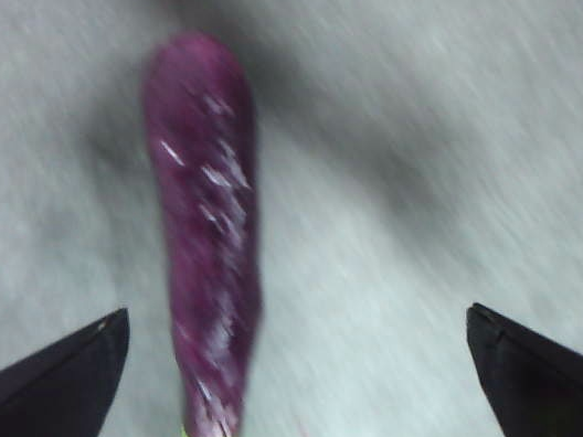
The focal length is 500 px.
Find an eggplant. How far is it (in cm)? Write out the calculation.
Location: (209, 276)
Opposite edges: (167, 262), (257, 252)
Apparent size = √((257 − 167)² + (262 − 252)²) = 91 px
Actual size ≈ 3.3 cm
Depth = focal length × actual size / apparent size = 500 × 3.3 / 91 = 18.1 cm
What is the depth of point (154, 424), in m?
0.217
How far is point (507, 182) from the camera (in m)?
0.205
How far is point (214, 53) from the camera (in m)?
0.181
